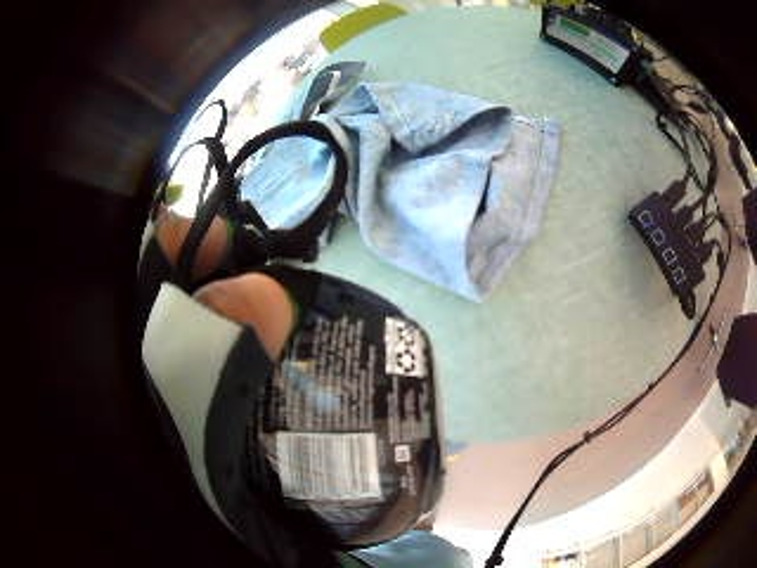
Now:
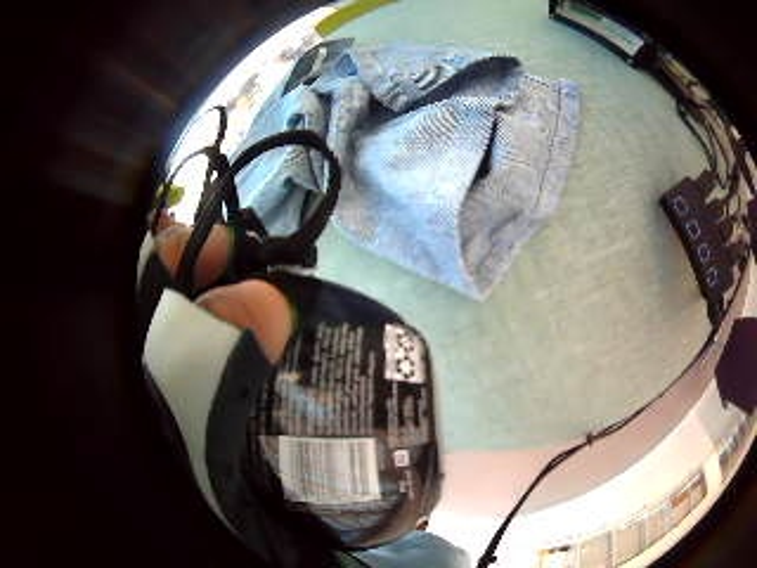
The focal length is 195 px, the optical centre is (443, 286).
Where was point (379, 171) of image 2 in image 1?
[404, 206]
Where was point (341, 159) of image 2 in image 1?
[371, 192]
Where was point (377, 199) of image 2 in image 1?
[401, 226]
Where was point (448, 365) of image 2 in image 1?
[454, 358]
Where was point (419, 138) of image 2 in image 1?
[434, 184]
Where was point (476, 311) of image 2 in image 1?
[477, 311]
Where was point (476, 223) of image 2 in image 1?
[477, 246]
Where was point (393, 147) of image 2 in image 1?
[415, 189]
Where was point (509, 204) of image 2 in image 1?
[501, 232]
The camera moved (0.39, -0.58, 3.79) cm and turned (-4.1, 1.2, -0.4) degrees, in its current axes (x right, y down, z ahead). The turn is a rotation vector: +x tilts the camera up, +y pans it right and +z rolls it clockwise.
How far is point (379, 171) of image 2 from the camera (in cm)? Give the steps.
Match in image 1: (404, 206)
Lens distortion: too large to triangulate
Estimated depth ≈ 8.8 cm
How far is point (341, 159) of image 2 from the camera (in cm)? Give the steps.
Match in image 1: (371, 192)
Lens distortion: too large to triangulate
Estimated depth ≈ 9.6 cm
